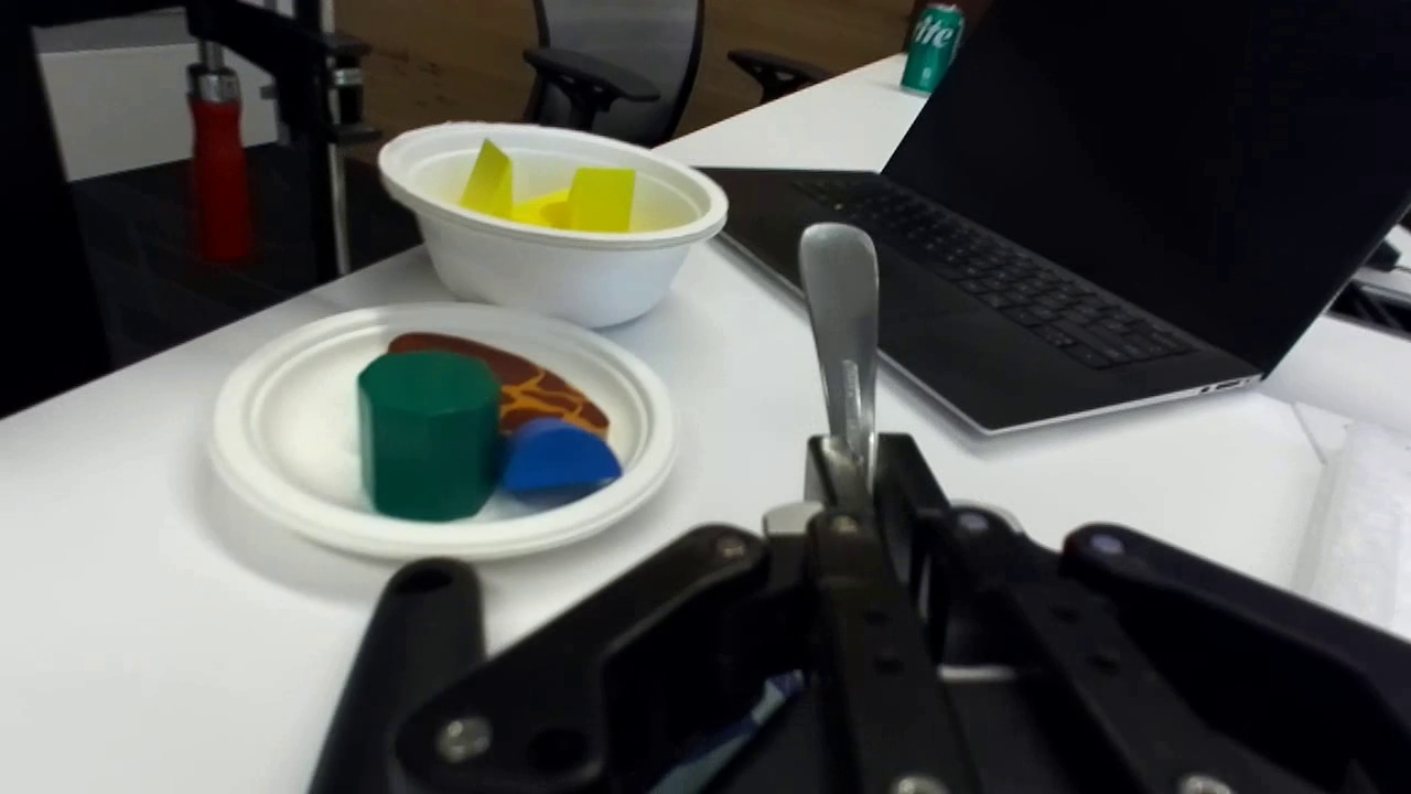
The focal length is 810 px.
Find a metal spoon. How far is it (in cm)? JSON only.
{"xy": [835, 244], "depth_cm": 18.2}
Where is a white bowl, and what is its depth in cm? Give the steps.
Position in the image: (585, 277)
Edge pixels: (384, 182), (686, 252)
Size in the image = √((686 − 384)² + (252 − 182)²) = 310 px
Actual size ≈ 12.4 cm
Distance = focal length × actual size ÷ size in the image = 810 × 12.4 ÷ 310 = 32.4 cm
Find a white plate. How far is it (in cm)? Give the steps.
Position in the image: (287, 404)
Edge pixels: (212, 431), (676, 431)
Size in the image = 676 − 212 = 464 px
Actual size ≈ 14.4 cm
Distance = focal length × actual size ÷ size in the image = 810 × 14.4 ÷ 464 = 25.1 cm
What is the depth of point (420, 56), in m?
2.394
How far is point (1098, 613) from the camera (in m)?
0.098
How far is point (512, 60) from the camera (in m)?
2.266
